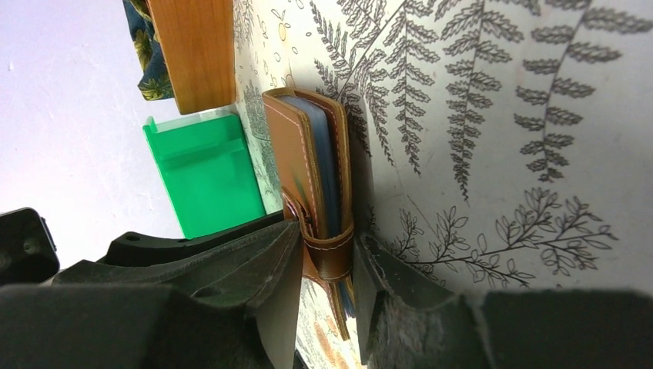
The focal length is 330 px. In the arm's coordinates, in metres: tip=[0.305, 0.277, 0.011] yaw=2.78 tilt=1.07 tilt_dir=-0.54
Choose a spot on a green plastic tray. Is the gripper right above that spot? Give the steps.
Green plastic tray: at (200, 154)
Spot straight below the gripper: (351, 219)
Gap right in the picture ~ -0.175 m
Gap up in the picture ~ -0.055 m, ignoring height (the point only appears above the landing spot because of the viewpoint)
Picture right, in the arm's axes = (cos(yaw), sin(yaw)) = (cos(2.78), sin(2.78)) = (-0.935, 0.354)
Picture up, in the arm's axes = (-sin(yaw), cos(yaw)) = (-0.354, -0.935)
Move = gap right * picture right + gap up * picture up = -0.175 * (-0.935, 0.354) + (-0.055) * (-0.354, -0.935) = (0.183, -0.011) m
Target = tip + move = (0.305, 0.277) + (0.183, -0.011) = (0.488, 0.266) m
Distance to move = sqrt(0.183**2 + (-0.011)**2) = 0.183 m
Lined up (within 0.02 m)? 0.183 >= 0.02, so no
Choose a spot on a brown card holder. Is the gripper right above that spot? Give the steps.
Brown card holder: at (327, 251)
Spot straight below the gripper: (351, 219)
Gap right in the picture ~ 0.012 m, ignoring height (the point only appears left of the landing spot because of the viewpoint)
Gap up in the picture ~ 0.001 m
Picture right, in the arm's axes = (cos(yaw), sin(yaw)) = (cos(2.78), sin(2.78)) = (-0.935, 0.354)
Picture up, in the arm's axes = (-sin(yaw), cos(yaw)) = (-0.354, -0.935)
Move = gap right * picture right + gap up * picture up = 0.012 * (-0.935, 0.354) + 0.001 * (-0.354, -0.935) = (-0.012, 0.003) m
Target = tip + move = (0.305, 0.277) + (-0.012, 0.003) = (0.293, 0.280) m
Distance to move = sqrt((-0.012)**2 + 0.003**2) = 0.012 m
Lined up (within 0.02 m)? 0.012 < 0.02, so yes
